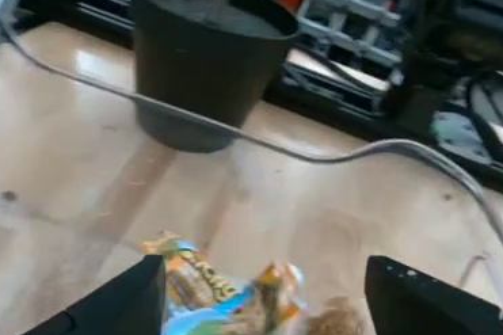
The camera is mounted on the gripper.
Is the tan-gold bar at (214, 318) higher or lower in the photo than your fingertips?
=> Lower.
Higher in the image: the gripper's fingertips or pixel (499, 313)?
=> The gripper's fingertips.
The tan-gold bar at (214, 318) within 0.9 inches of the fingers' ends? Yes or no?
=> No.
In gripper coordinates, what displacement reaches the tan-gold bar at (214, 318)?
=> Left by 0.5 inches, down by 1.7 inches, forward by 1.5 inches.
